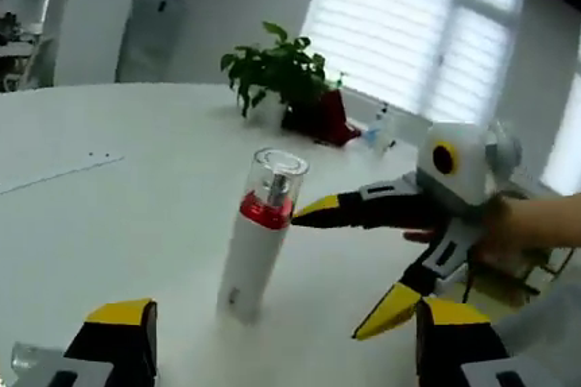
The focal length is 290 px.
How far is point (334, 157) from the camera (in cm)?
90.5
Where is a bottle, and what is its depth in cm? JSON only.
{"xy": [277, 173], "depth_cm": 20.5}
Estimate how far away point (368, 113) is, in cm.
234.1
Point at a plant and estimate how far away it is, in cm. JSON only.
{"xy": [283, 69], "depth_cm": 86.4}
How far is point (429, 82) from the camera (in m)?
2.099
